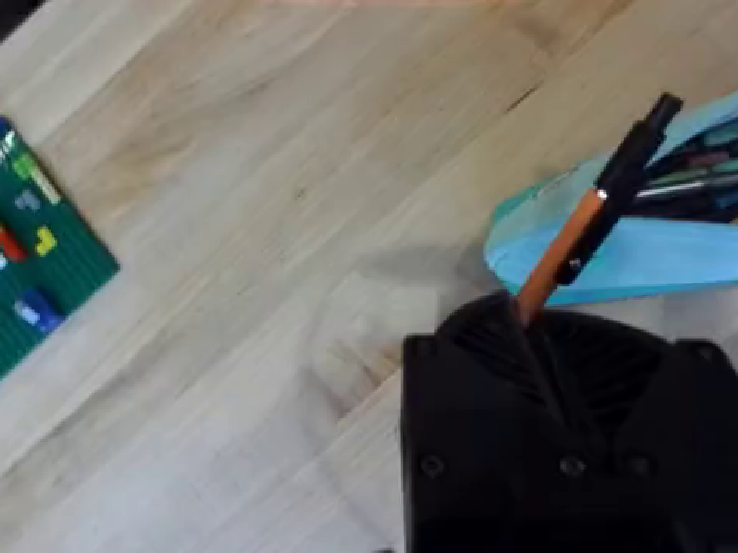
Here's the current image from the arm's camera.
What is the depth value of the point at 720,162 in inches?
14.0 inches
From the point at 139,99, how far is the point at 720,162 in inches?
16.8 inches
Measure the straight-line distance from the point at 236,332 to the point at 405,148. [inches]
7.4 inches
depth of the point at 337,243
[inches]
16.5 inches
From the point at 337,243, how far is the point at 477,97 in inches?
5.9 inches
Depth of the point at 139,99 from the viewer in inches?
17.9 inches
